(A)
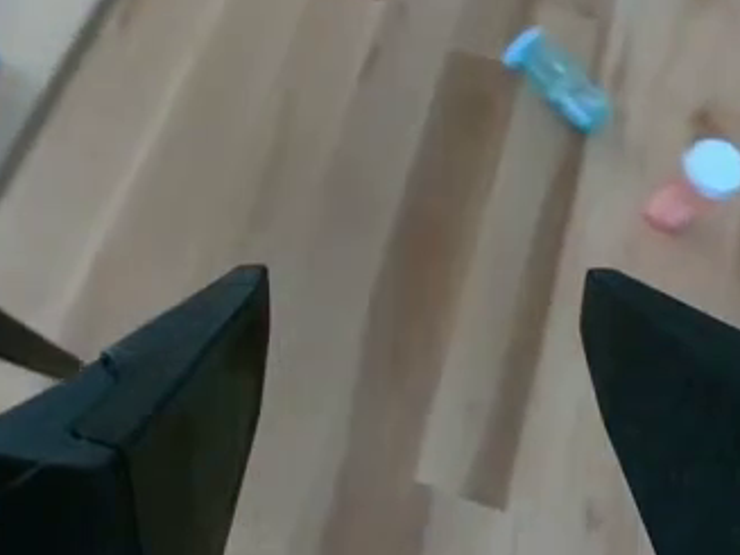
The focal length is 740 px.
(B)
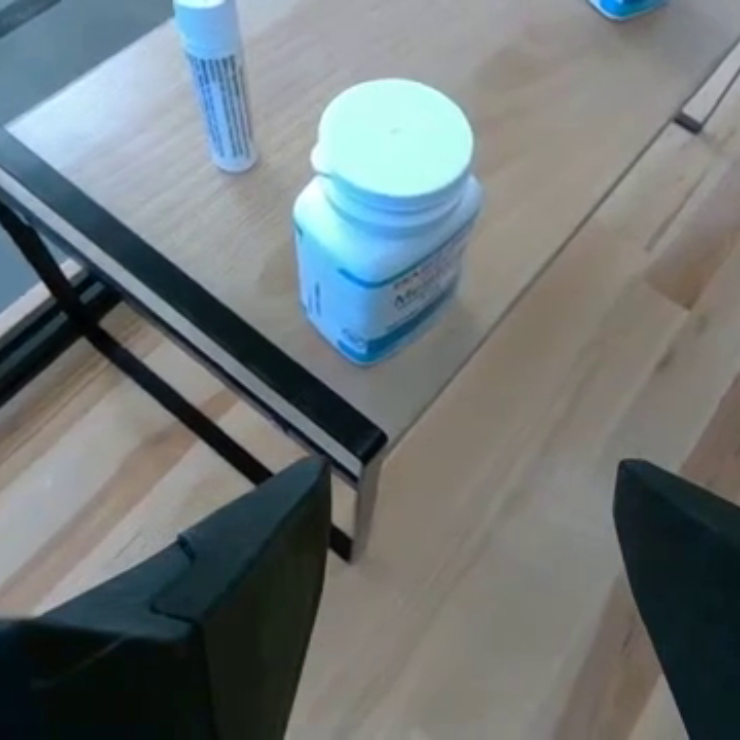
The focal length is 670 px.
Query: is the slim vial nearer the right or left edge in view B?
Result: left
